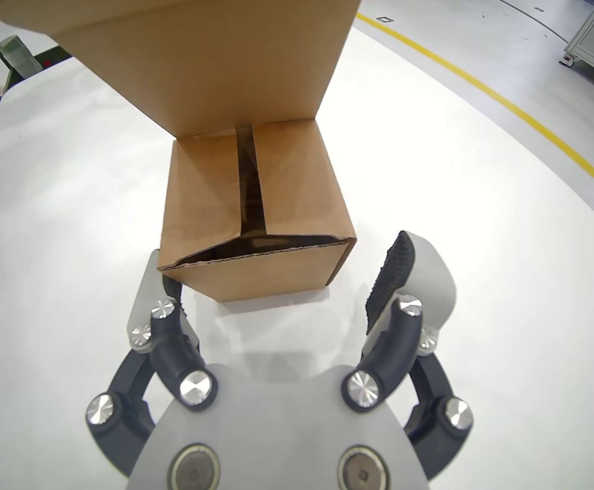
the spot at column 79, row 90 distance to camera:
0.312 meters
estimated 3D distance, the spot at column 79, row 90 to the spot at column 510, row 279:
0.575 meters
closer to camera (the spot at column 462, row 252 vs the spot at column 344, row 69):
The spot at column 462, row 252
